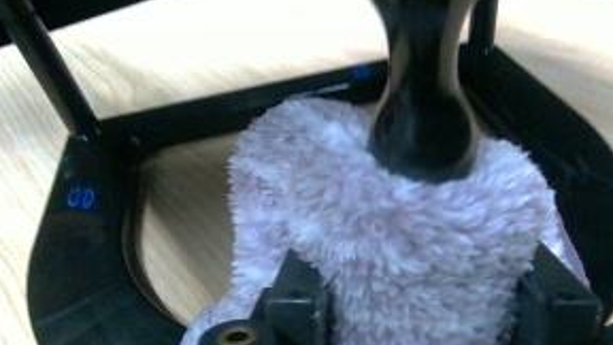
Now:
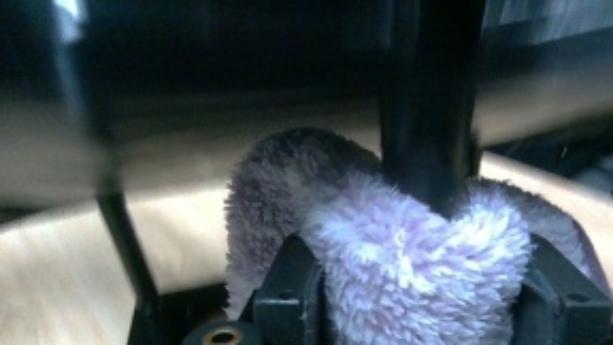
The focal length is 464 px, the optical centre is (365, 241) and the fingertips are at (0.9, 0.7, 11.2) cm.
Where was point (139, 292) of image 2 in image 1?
[70, 117]
